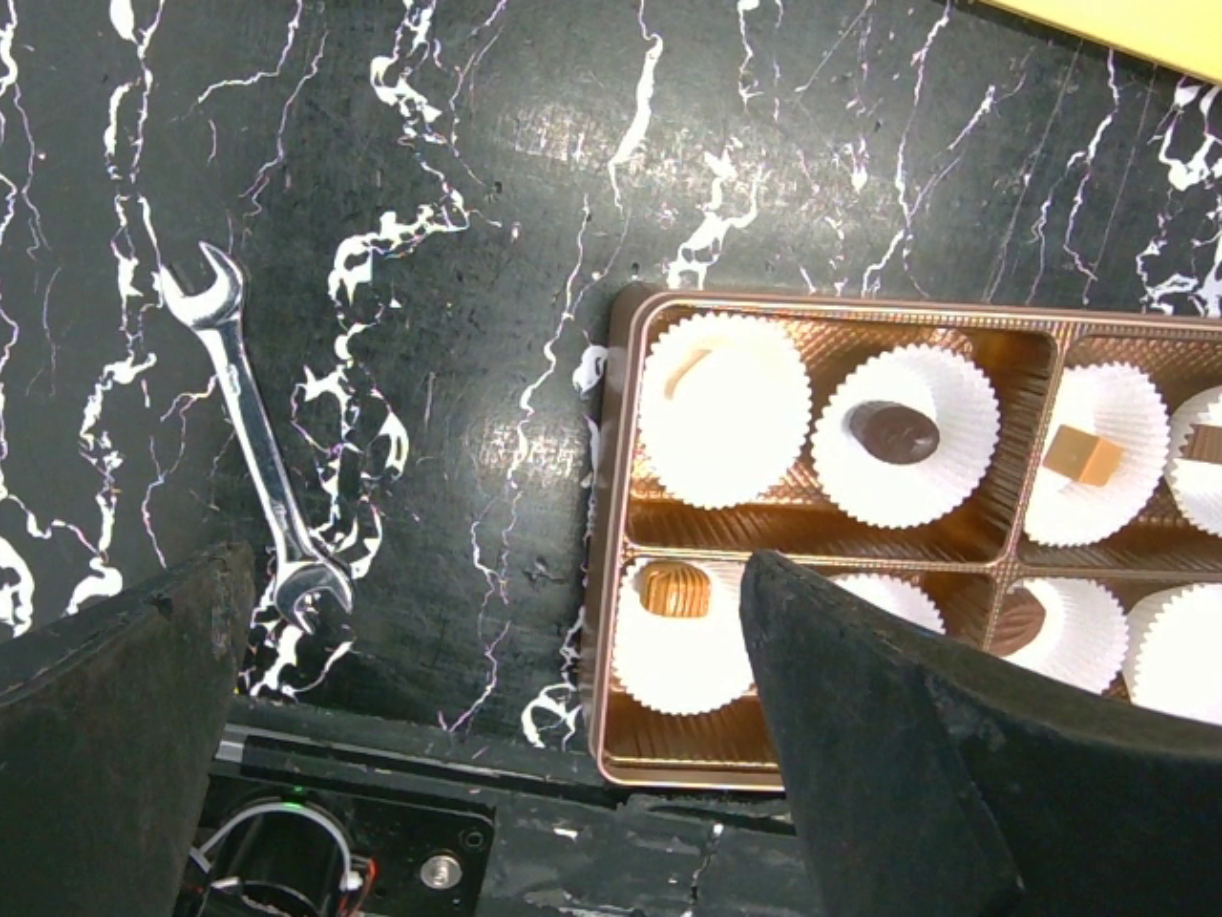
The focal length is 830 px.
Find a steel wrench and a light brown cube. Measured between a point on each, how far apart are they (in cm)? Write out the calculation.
Steel wrench: pixel (310, 574), depth ≈ 37.3 cm
Light brown cube: pixel (1085, 457), depth ≈ 34.4 cm
Gap across the image ≈ 33.7 cm
Depth gap = 37.3 - 34.4 = 2.9 cm
Straight-line distance = √(gap across the image² + depth gap²) = √(33.7² + 2.9²) = 33.8 cm
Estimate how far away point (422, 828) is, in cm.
41.1
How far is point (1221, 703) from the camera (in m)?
0.367
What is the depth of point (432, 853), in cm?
41.5
